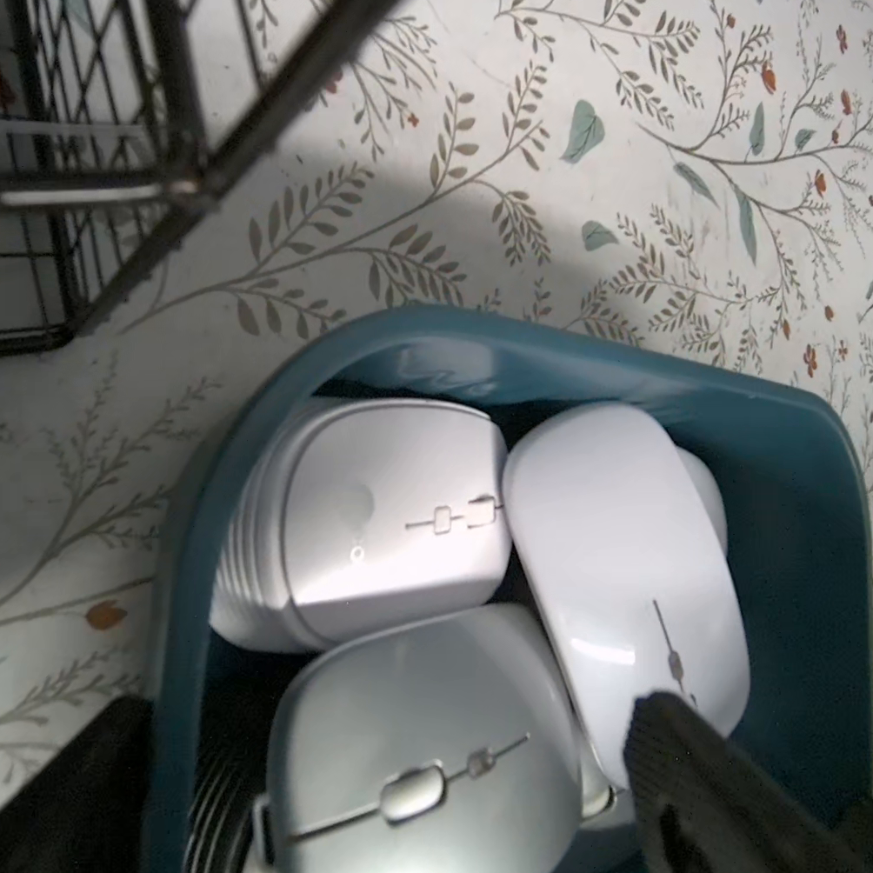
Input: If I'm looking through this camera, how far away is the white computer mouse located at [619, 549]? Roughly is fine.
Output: The white computer mouse located at [619, 549] appears at a camera distance of 15 centimeters.
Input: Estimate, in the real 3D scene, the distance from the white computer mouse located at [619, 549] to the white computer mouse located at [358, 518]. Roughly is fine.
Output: The actual distance between the white computer mouse located at [619, 549] and the white computer mouse located at [358, 518] is close to 7 centimeters.
